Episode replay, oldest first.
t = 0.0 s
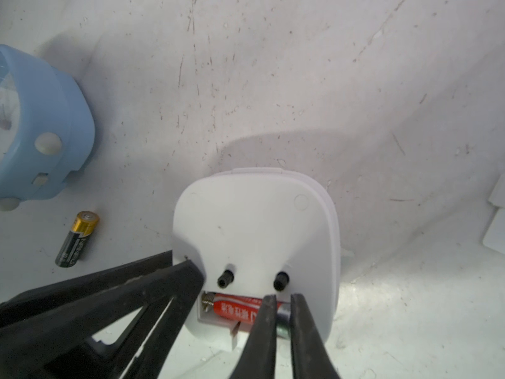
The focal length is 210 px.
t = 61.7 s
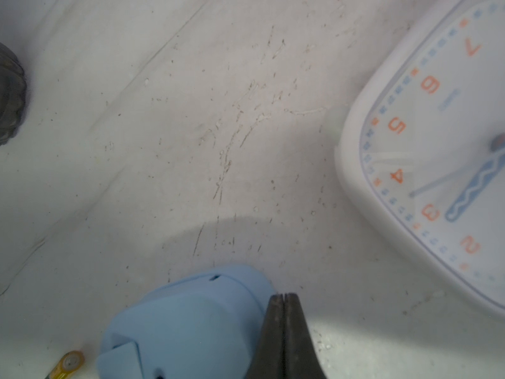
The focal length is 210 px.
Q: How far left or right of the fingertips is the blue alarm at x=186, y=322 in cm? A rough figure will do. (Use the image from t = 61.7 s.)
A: 4 cm to the left
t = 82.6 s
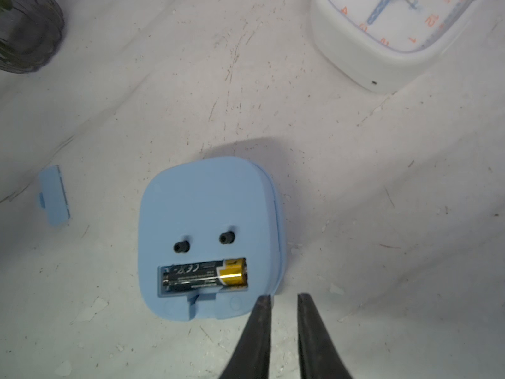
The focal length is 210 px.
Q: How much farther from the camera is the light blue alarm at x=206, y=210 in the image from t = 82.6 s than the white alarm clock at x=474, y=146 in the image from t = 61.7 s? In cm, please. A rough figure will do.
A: 6 cm
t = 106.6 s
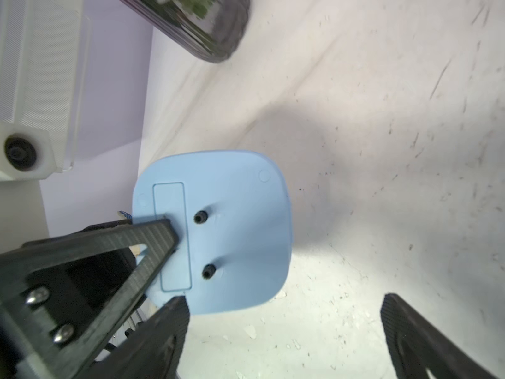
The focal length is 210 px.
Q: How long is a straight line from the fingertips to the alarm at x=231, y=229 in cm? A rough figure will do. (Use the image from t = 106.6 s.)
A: 5 cm
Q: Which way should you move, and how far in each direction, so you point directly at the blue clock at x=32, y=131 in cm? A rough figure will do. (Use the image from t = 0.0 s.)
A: 16 cm to the left, 6 cm up
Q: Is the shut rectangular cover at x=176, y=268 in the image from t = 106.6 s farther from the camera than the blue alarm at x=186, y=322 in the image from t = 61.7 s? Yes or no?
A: yes
